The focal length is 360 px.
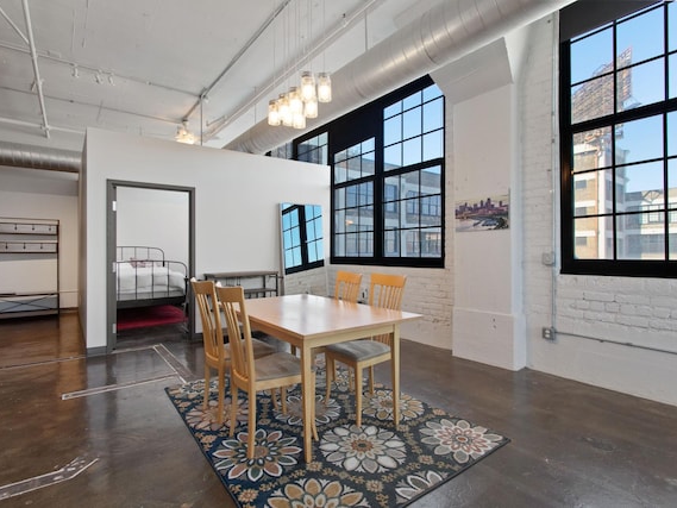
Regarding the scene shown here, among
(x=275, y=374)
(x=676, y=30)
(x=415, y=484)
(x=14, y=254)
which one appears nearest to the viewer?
(x=415, y=484)

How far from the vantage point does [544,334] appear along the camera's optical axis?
11.6 feet

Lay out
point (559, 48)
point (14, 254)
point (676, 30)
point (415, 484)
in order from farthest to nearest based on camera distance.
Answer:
point (14, 254), point (559, 48), point (676, 30), point (415, 484)

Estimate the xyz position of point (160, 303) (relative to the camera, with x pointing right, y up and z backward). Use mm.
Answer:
(-2692, -751, -5398)

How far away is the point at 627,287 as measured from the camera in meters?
3.04

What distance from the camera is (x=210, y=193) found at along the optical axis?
497 cm

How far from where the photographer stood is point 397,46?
10.3 feet

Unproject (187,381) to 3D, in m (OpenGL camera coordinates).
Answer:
(-1.41, -1.19, -3.35)

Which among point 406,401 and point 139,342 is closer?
point 406,401

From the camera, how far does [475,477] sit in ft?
6.35

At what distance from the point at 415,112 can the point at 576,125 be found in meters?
2.03

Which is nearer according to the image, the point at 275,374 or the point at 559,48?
the point at 275,374

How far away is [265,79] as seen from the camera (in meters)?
4.88

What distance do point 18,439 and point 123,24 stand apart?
3787 mm

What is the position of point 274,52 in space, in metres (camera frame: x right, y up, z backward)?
(-0.77, 2.39, -4.27)

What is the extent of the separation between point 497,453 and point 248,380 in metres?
1.55

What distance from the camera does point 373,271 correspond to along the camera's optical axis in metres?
5.40

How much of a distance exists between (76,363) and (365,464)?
3.52 meters

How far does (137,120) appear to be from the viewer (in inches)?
238

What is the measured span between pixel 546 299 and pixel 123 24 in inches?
200

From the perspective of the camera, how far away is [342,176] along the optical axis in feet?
20.3

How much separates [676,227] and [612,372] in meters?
1.29

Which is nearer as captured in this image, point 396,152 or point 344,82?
point 344,82
